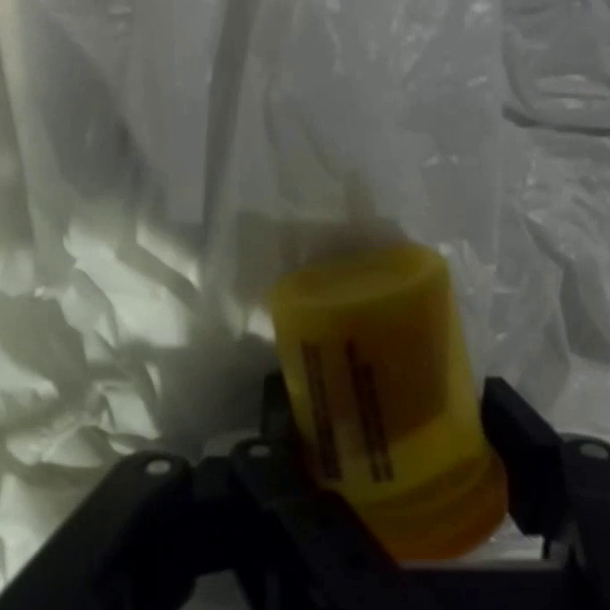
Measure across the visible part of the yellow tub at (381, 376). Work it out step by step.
Actual span ~ 3.6 cm
Edge pixels: (298, 430), (473, 383)
Span in the image = sqrt((473 - 298)**2 + (430 - 383)**2) = 181 px
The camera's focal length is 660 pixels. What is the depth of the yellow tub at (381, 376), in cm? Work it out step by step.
Depth = focal length * actual span / span in the image = 660 * 3.6 / 181 = 13.1 cm
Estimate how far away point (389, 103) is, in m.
0.138
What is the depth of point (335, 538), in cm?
9.2
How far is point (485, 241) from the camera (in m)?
0.153
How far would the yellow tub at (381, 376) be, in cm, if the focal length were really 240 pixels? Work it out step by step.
Depth = focal length * actual span / span in the image = 240 * 3.6 / 181 = 4.8 cm
